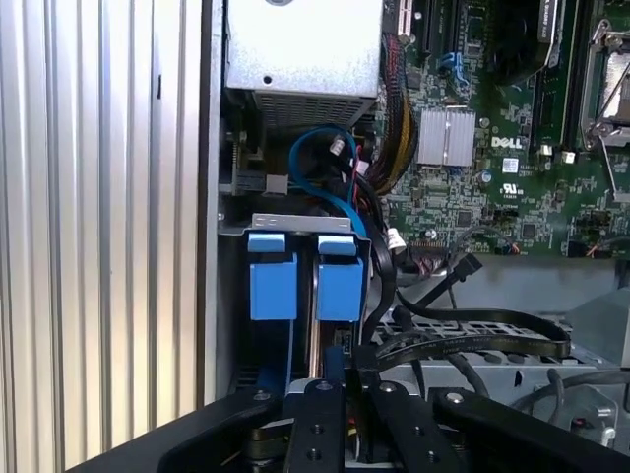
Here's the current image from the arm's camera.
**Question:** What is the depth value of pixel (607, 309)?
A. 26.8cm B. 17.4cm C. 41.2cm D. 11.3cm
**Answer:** A

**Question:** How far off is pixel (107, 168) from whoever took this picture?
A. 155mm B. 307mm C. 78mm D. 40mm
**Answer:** B

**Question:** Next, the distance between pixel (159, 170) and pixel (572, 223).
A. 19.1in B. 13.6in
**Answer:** B

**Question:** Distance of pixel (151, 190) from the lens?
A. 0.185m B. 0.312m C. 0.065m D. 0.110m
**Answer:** B

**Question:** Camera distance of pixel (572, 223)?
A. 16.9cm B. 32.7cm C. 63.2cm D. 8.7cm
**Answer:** B

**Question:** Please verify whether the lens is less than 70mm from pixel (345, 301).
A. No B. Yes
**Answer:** A

